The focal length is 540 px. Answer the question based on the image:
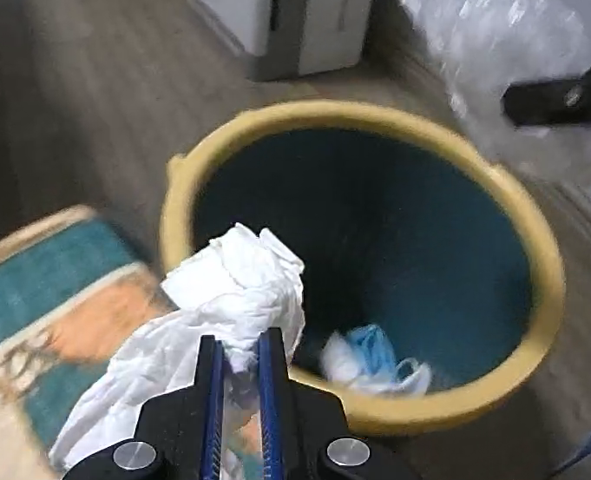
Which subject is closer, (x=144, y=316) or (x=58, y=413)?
(x=58, y=413)

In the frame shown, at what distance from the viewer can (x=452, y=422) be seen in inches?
9.99

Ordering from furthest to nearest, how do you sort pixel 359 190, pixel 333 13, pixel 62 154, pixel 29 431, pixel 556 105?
pixel 333 13 > pixel 62 154 > pixel 359 190 > pixel 29 431 > pixel 556 105

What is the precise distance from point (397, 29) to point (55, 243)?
2.687 feet

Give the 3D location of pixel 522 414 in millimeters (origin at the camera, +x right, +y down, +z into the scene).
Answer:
(262, 198, 549)

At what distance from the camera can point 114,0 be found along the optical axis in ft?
3.609

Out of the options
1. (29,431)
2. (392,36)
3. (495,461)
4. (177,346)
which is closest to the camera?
(177,346)

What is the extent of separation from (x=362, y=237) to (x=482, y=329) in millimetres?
143

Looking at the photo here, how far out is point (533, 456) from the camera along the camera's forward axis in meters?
0.515

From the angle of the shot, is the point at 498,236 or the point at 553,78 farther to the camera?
the point at 498,236

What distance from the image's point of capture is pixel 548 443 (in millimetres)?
526

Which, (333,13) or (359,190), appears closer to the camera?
(359,190)

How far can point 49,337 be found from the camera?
27.7 centimetres

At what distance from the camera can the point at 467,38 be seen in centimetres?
19.4

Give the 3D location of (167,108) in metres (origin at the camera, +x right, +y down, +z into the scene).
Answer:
(-0.205, -0.213, 0.831)

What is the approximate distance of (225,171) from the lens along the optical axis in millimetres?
368

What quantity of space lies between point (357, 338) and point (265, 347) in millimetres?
430

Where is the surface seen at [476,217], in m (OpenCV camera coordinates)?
(0.143, -0.017, 0.407)

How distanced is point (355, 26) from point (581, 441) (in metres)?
0.775

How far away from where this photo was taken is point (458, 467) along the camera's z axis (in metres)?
0.501

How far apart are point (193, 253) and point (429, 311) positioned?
27.2cm

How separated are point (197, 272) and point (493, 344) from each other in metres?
0.289

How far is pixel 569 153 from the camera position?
7.59 inches
